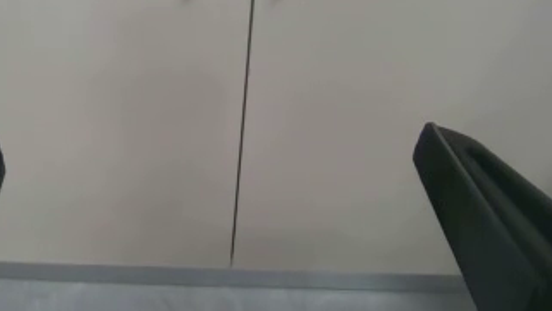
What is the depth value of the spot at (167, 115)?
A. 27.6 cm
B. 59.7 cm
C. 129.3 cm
B.
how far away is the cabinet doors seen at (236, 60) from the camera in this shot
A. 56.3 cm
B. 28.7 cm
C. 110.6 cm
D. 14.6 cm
A.
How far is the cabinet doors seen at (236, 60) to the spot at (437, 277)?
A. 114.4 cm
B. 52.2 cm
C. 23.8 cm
B.
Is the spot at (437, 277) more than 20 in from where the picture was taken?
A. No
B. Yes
B.
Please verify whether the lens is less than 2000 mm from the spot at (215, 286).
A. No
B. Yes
B.
